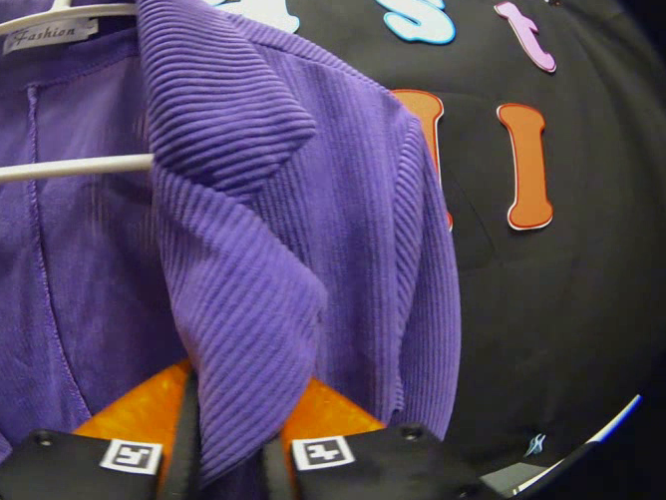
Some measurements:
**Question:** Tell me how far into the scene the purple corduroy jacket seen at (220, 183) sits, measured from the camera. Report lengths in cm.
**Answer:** 8.7

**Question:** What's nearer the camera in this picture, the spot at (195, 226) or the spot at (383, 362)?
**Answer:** spot at (195, 226)

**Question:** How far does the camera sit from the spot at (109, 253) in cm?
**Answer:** 11.5

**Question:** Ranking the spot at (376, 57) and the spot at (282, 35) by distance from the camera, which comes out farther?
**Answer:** spot at (376, 57)

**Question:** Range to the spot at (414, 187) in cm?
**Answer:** 15.2

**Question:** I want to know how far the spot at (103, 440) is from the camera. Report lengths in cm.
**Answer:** 5.2

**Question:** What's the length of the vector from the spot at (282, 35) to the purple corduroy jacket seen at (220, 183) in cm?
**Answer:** 11.3

